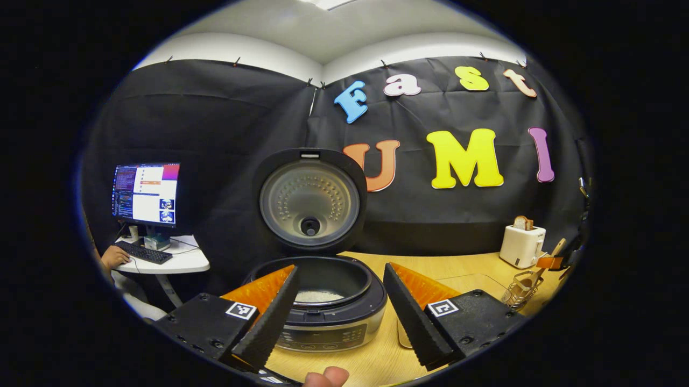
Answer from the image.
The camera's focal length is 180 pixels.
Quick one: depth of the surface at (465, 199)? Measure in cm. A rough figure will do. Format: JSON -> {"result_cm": 58}
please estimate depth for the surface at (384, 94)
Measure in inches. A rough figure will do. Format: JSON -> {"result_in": 32}
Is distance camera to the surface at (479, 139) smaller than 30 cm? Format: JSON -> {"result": false}
